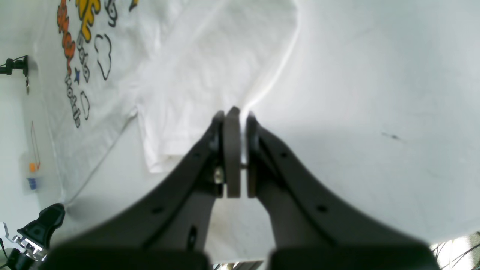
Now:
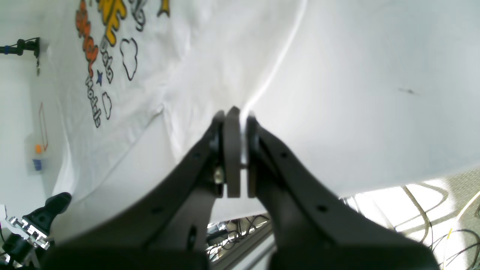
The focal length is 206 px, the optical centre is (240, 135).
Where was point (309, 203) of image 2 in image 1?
on the gripper
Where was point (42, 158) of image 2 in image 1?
[36, 177]
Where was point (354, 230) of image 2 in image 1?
on the gripper
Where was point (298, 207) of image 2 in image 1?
on the gripper
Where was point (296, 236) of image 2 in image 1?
on the gripper
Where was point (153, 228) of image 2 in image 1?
on the gripper
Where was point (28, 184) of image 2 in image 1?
[24, 203]
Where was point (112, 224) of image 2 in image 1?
on the gripper
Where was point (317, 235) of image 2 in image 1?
on the gripper
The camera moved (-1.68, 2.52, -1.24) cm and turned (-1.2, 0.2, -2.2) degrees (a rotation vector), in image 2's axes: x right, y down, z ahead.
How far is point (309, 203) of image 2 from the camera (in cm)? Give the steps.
In image 1: it moves with the camera, so can't triangulate
Depth ~ 6.0 cm
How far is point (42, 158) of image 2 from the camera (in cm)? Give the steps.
In image 1: (36, 177)
Lens distortion: small
Without the rotation = (36, 177) rotated by (1.2, -0.2, 2.2) degrees = (34, 165)
Shift in x = 34 - 42 = -8 px, too small to triangulate
Depth ~ 82.5 cm
